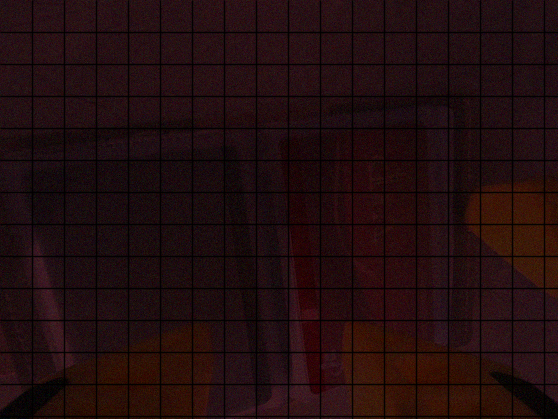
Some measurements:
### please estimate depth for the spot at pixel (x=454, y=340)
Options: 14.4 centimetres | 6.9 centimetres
14.4 centimetres

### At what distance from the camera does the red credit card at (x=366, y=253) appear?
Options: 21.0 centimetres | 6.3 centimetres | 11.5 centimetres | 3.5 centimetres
11.5 centimetres

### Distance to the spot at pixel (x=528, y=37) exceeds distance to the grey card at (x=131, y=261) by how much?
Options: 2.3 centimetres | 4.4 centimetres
4.4 centimetres

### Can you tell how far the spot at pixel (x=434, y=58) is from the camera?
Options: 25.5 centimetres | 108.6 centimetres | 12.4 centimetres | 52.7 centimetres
12.4 centimetres

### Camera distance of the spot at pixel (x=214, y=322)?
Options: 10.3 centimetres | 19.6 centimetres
10.3 centimetres

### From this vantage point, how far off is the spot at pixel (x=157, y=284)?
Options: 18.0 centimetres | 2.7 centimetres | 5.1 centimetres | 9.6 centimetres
9.6 centimetres

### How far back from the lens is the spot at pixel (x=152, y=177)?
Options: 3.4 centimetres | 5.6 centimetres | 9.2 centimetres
9.2 centimetres

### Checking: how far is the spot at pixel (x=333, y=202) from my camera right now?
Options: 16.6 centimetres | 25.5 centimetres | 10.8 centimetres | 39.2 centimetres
10.8 centimetres

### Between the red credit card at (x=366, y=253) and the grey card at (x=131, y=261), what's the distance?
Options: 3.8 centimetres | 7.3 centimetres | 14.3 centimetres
7.3 centimetres

